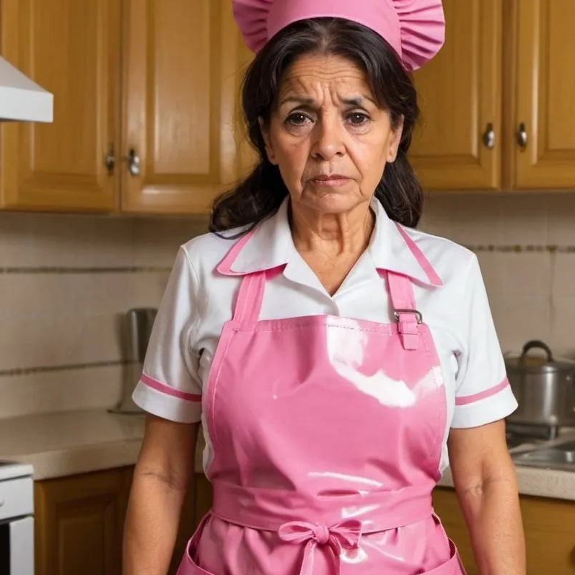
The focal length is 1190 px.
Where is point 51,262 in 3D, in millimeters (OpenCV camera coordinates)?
(-657, -68, 3309)

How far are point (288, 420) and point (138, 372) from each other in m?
2.02

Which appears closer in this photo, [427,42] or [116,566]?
[427,42]

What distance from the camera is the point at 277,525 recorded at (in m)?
1.51

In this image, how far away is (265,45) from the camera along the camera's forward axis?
1.56 metres

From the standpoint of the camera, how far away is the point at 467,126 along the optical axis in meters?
2.84

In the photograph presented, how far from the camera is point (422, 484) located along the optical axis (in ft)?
5.08

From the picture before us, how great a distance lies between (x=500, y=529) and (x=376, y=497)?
0.17 metres

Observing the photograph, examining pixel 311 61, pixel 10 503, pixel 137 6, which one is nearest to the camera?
pixel 311 61

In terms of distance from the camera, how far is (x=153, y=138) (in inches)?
121

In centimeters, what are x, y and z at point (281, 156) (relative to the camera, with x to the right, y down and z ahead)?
(-1, -17, 154)

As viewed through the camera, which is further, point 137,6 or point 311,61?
point 137,6

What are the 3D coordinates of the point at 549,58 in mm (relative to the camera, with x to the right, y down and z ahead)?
(606, -529, 2729)

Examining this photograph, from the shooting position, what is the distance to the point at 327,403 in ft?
4.90

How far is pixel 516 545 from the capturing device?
1.53m

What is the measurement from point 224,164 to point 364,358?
169 cm

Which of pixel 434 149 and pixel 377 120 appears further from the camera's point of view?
pixel 434 149

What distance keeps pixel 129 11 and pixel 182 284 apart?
1.63 meters

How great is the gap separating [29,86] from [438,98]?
3.20 feet

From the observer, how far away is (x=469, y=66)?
9.29ft

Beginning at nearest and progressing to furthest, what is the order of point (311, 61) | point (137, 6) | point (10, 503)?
1. point (311, 61)
2. point (10, 503)
3. point (137, 6)

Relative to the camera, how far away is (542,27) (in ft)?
8.98

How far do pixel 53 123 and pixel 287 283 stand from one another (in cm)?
149
